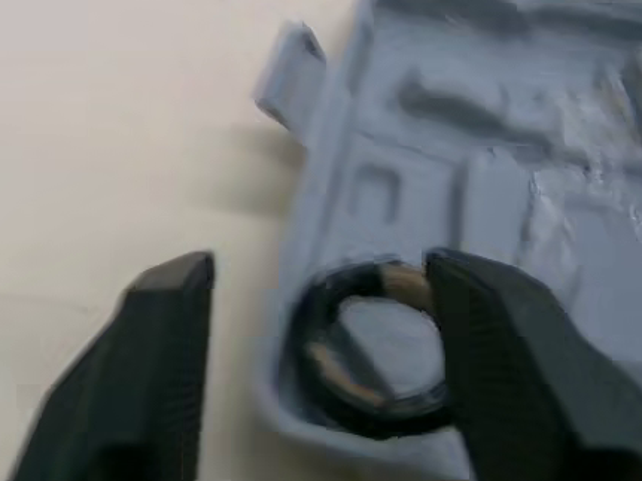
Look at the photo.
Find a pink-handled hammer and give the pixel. There isn't a pink-handled hammer in this view.
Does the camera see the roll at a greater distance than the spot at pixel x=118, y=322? yes
